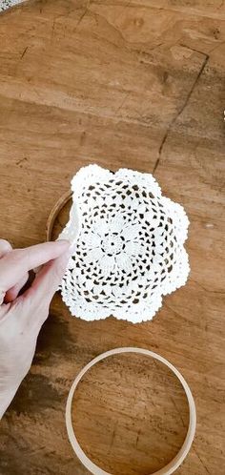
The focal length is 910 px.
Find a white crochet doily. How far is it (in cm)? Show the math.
Location: (122, 245)
Edge pixels: (120, 318), (124, 169)
Size in the image = sqrt((124 - 120)^2 + (318 - 169)^2) = 149 px
Real size ≈ 17.0 cm
Depth = focal length * real size / size in the image = 910 * 17.0 / 149 = 103.8 cm
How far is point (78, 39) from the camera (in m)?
1.118
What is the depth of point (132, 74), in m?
1.095
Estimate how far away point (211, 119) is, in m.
1.069
